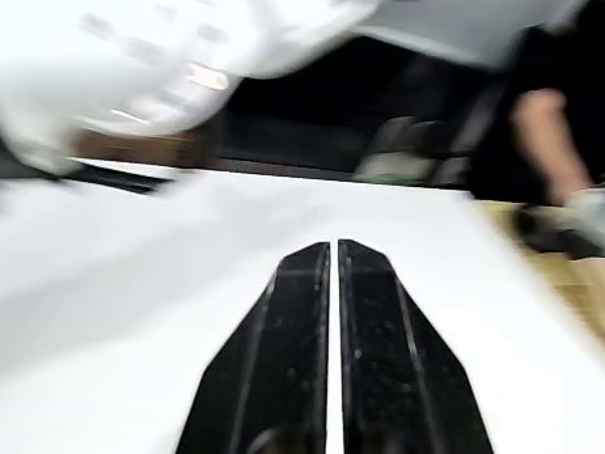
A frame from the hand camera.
In three-dimensional space, how far apart are the spot at <477, 435> and the spot at <589, 334> in cm? No need to be exact.
~49 cm
Which of these is closer to the viewer: the spot at <380, 340> or the spot at <584, 268>?
the spot at <380, 340>
Compute the norm of the vector from the spot at <383, 278> to the spot at <366, 317>. (Unit: cm) No need to be exact.
~1 cm
What distance separates the spot at <366, 317> from the camera in cm? No need to be exact.
~7 cm
distance from camera to the spot at <383, 278> in cm? No need to be exact.
~7 cm
Compared with the spot at <477, 435>, is the spot at <380, 267> closer to the camera? Write 1 for yes and 0 for no.
0
Roughly how far is the spot at <380, 267> from the spot at <380, 340> in the actual scene in cm? No need to be exact.
~2 cm
What depth would a depth sensor at the camera report for the spot at <589, 334> in cm? No need to be exact.
~43 cm
